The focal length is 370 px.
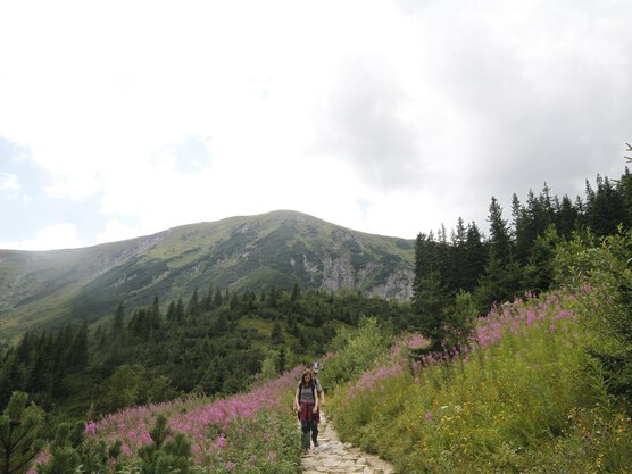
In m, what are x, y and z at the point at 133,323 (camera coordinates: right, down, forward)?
(-38.33, 18.19, 77.71)

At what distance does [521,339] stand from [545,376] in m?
2.78

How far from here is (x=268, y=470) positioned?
20.6ft

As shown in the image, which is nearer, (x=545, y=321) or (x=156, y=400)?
(x=545, y=321)

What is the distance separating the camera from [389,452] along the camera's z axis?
730 centimetres

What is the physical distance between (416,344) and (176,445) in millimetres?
9881

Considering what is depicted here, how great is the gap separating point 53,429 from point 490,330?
9.95 m

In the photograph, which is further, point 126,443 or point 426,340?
point 426,340

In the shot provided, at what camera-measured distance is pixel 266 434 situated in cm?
813

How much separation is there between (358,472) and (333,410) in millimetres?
6553

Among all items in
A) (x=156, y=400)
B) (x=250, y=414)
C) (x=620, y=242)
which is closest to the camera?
(x=620, y=242)

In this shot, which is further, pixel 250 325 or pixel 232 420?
pixel 250 325

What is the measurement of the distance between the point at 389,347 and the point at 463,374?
9461 mm

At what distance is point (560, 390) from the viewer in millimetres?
5516

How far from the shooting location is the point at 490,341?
9.45m

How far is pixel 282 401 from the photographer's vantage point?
46.0 ft

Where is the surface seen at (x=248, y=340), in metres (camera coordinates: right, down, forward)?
(-10.30, 15.76, 56.52)

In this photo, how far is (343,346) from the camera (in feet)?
82.2

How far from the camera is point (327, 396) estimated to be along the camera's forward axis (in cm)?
1694

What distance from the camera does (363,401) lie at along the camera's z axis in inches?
419

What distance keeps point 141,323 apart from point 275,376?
6258 centimetres

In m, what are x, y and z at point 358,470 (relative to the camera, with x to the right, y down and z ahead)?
(0.79, 4.37, 6.99)

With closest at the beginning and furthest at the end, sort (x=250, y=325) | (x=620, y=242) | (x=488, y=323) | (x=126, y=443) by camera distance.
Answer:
(x=620, y=242)
(x=126, y=443)
(x=488, y=323)
(x=250, y=325)
